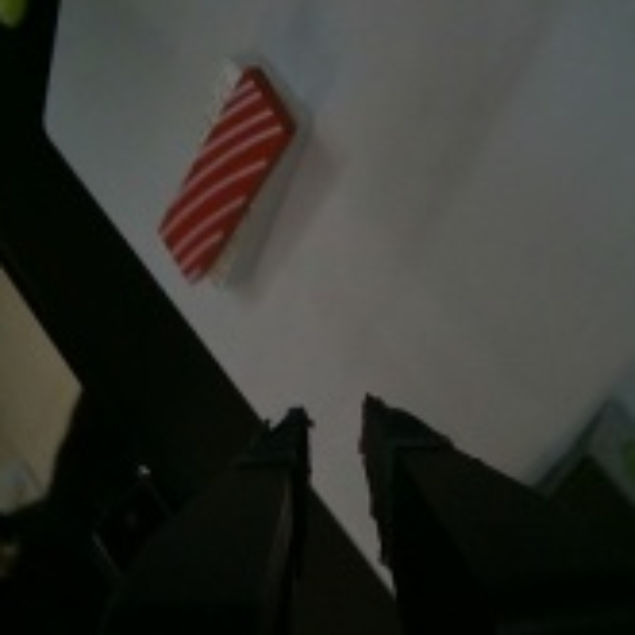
Operator: Determine whether the point at x=225, y=598 or the point at x=559, y=244 is closer to the camera.
Robot: point at x=225, y=598
Operator: The point at x=567, y=559 — depth? Measure in centimeters.
Robot: 7.7
Operator: How far is the point at x=448, y=194 from where the picture was taken? Measure in centimeters.
Robot: 23.6
Operator: What's the spatial distance between the point at x=448, y=194 and the point at x=225, y=598? Measure in centimeters.
Robot: 18.4
